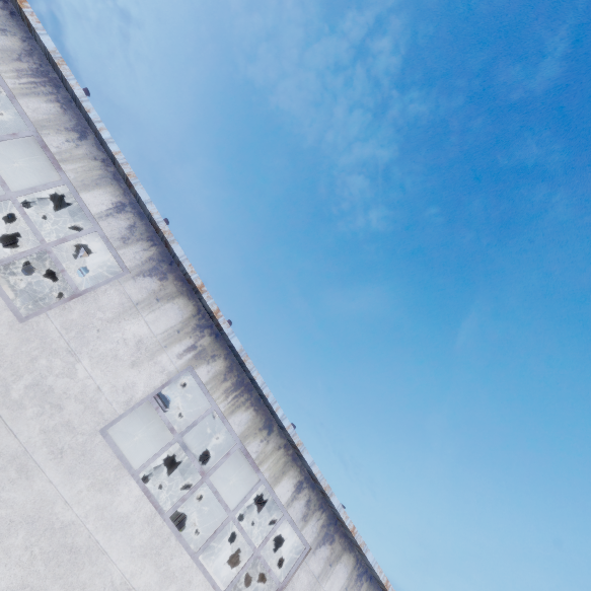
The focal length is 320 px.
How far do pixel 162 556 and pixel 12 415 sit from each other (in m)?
3.87

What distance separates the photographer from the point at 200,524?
172 feet

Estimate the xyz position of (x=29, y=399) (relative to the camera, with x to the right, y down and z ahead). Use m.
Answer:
(-4.68, 1.83, 5.62)

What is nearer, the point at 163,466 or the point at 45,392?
the point at 45,392

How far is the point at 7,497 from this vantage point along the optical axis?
522cm

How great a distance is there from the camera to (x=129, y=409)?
6.52 meters

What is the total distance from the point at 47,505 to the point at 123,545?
1566 mm

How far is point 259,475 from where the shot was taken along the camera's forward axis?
7800 mm

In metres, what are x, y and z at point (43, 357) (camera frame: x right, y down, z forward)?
(-4.63, 1.13, 5.84)

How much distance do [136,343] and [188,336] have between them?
109cm

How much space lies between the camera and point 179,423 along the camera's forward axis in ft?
64.1

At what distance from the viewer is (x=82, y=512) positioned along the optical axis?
573cm

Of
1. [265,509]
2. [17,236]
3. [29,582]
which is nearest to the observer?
[29,582]

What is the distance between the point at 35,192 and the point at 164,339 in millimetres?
3836

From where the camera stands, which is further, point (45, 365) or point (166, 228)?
point (166, 228)

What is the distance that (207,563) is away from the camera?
21.2 m

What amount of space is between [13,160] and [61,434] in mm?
16762

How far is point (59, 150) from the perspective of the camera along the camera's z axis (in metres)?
6.67

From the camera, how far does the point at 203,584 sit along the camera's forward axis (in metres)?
6.60

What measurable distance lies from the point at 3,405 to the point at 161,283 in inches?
136

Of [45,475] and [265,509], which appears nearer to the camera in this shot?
[45,475]

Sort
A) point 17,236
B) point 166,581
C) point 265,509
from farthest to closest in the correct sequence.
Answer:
point 17,236 > point 265,509 > point 166,581

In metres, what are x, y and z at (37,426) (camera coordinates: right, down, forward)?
(-4.55, 2.29, 5.60)
